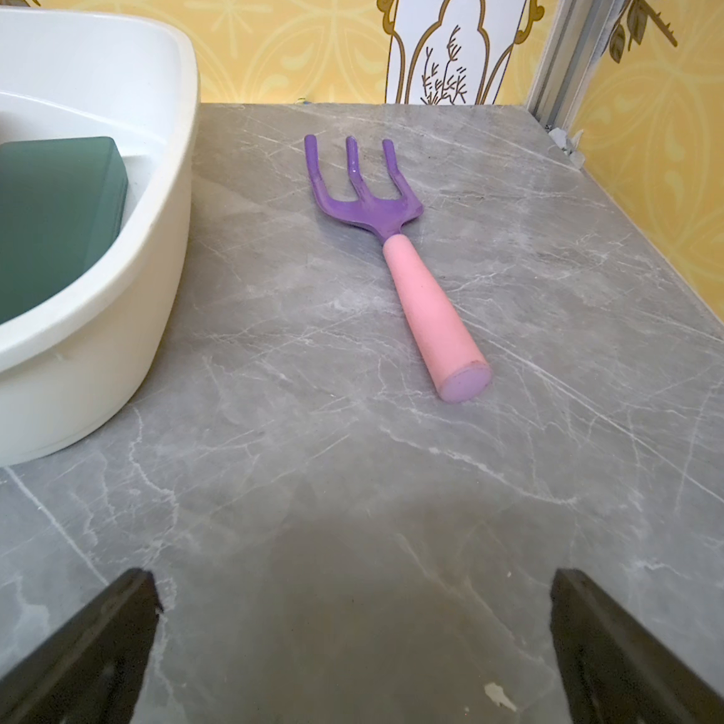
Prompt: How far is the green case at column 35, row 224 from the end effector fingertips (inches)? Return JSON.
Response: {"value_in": 9.1}

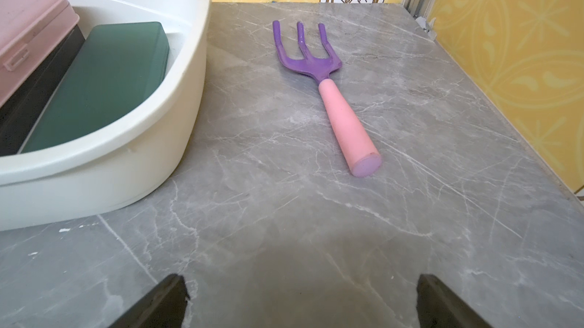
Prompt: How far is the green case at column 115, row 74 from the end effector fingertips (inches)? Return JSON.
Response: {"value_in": 9.0}

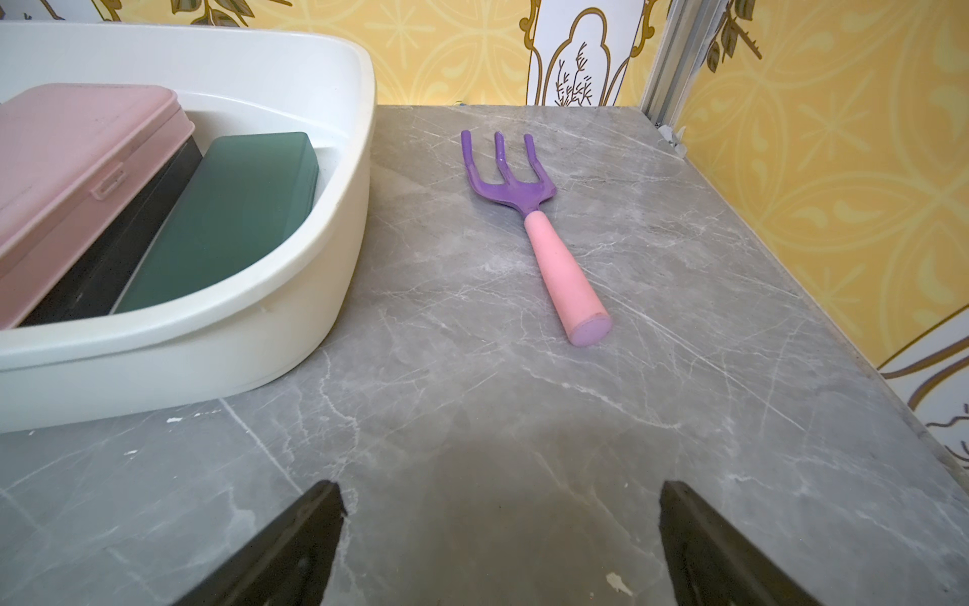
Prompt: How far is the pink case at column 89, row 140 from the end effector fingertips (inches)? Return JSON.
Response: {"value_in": 11.4}

